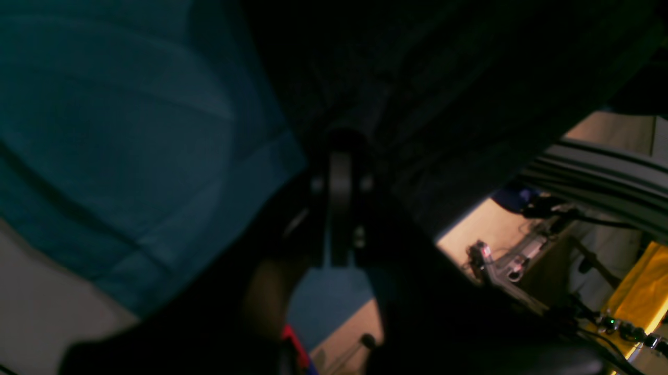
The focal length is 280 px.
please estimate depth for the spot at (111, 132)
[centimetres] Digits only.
13.4
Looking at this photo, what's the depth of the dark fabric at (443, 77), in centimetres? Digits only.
19.7
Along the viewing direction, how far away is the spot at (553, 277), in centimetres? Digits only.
228.6
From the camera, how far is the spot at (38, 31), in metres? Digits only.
0.111
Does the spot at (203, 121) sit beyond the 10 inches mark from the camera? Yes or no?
no
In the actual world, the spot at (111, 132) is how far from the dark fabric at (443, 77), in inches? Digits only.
7.8
